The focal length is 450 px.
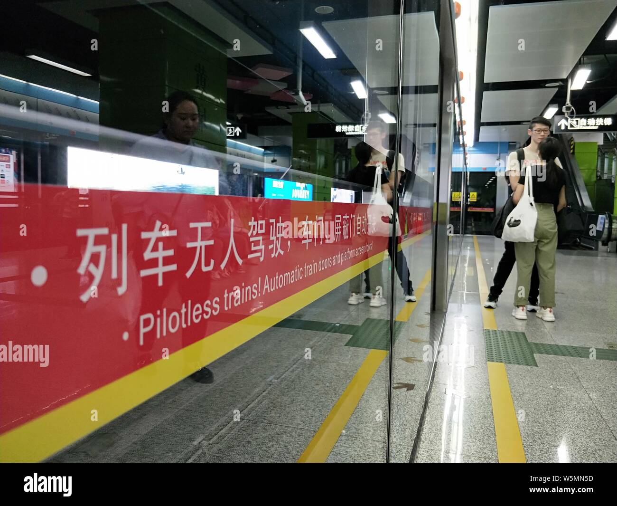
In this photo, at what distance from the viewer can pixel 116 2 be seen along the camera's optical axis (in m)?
0.49

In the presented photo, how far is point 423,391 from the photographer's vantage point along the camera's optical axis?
2.42 metres

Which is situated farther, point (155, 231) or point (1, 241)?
point (155, 231)

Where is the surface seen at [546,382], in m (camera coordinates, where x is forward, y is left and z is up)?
(2.75, -1.45, -0.79)

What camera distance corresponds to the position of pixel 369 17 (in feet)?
4.50

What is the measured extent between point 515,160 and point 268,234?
4034 mm

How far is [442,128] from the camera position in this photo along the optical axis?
4.09 m

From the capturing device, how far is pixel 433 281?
4117 millimetres

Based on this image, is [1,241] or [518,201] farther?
[518,201]

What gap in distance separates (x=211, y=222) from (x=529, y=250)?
421cm

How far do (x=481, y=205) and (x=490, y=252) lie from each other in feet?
28.4

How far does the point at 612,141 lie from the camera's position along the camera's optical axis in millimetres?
18219

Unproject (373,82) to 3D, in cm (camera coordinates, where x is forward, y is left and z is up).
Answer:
(140, -20, 53)

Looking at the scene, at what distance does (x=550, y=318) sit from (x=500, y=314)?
449 mm

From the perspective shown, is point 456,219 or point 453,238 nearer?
point 453,238

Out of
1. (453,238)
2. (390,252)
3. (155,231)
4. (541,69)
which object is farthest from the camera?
(541,69)

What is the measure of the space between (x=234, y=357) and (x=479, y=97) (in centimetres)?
1127

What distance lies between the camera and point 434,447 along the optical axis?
2002 millimetres

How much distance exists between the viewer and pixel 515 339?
368cm

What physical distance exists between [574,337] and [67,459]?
4.10 meters

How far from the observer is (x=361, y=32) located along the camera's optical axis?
4.47 feet

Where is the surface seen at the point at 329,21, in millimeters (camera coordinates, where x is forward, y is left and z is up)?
(969, -44, 498)
